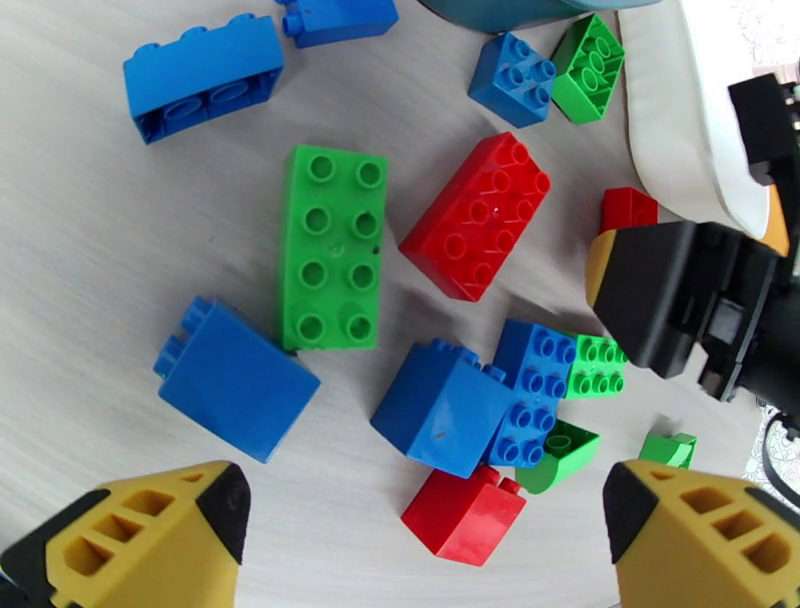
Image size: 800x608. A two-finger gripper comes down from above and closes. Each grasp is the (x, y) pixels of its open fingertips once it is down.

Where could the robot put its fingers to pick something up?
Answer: [[395, 466], [425, 320]]

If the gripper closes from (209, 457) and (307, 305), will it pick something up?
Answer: Yes

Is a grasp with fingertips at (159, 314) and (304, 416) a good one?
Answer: Yes

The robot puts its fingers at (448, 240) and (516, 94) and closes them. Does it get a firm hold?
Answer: No

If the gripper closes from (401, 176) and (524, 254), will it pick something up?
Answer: Yes

